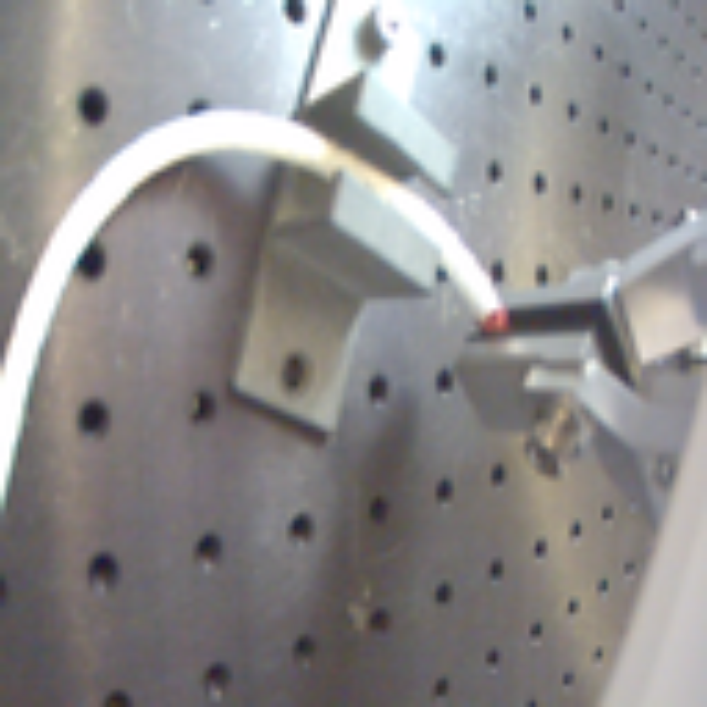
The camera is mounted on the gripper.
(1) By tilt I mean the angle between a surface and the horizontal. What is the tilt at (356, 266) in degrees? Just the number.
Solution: 89
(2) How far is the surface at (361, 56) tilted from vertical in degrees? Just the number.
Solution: 87
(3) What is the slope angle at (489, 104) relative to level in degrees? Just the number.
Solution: 0
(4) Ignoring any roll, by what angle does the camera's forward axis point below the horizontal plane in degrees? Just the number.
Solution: 54
